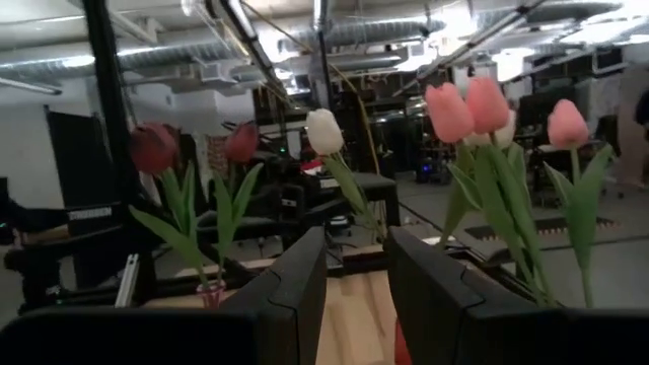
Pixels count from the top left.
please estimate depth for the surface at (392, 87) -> 17.5 ft
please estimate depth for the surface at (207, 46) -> 14.0 ft
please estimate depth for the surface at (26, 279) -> 2.3 ft
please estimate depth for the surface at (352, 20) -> 13.9 ft
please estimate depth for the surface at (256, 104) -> 17.1 ft
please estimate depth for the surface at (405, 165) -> 18.1 ft
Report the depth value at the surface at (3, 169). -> 12.2 ft
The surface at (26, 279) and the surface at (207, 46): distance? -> 13.7 ft
